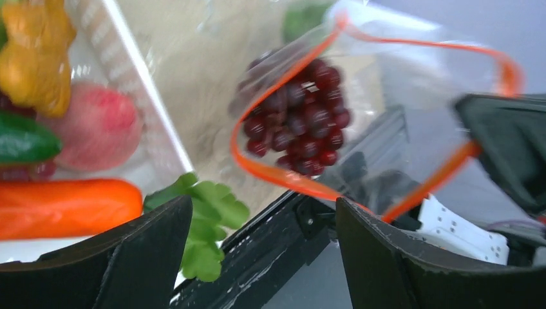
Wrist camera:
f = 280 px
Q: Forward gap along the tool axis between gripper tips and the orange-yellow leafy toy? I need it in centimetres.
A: 5.6 centimetres
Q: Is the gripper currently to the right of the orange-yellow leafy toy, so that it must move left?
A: Yes
